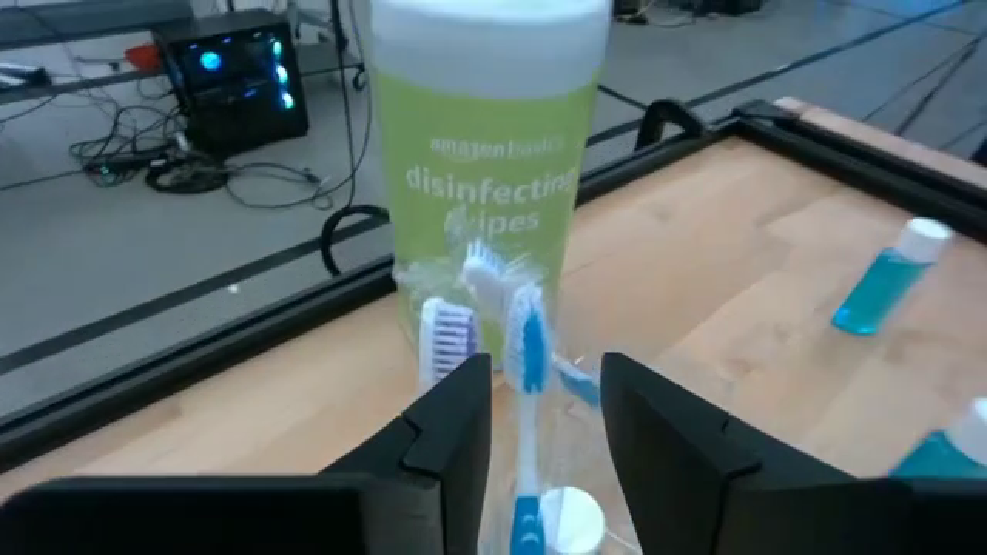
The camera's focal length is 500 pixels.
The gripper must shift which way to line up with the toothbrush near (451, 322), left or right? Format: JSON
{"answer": "left"}
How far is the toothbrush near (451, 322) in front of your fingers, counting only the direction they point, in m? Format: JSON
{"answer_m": 0.037}
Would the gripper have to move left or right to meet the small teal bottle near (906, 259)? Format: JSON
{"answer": "right"}
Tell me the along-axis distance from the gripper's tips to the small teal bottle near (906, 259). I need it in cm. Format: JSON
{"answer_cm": 21.1}
